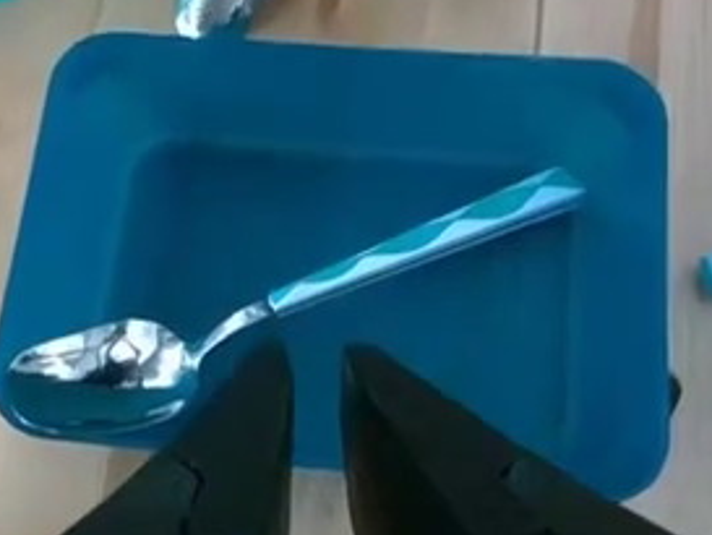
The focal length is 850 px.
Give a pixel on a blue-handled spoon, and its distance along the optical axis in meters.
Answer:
(298, 293), 0.266 meters

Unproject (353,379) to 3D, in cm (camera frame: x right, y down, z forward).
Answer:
(-0.1, 1.2, 9.5)

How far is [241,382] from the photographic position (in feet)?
0.298

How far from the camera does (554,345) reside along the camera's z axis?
0.987ft

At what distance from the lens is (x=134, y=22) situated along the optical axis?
1.088 ft

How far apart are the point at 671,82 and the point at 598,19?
0.118 ft

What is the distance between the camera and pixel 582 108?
27.5cm

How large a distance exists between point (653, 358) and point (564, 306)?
6.4 centimetres

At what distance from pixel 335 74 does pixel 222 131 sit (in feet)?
0.186

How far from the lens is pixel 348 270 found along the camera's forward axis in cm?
27.2

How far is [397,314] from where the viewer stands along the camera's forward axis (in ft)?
0.994

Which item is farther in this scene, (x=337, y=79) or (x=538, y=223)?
(x=538, y=223)

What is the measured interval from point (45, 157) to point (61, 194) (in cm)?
1.6

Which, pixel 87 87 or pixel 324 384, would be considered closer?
pixel 87 87

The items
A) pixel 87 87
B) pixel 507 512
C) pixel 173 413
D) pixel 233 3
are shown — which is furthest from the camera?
pixel 233 3

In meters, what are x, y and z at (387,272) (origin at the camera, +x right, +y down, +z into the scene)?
(0.009, 0.001, 0.278)

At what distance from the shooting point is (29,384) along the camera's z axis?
0.227 m

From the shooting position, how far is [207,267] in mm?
306
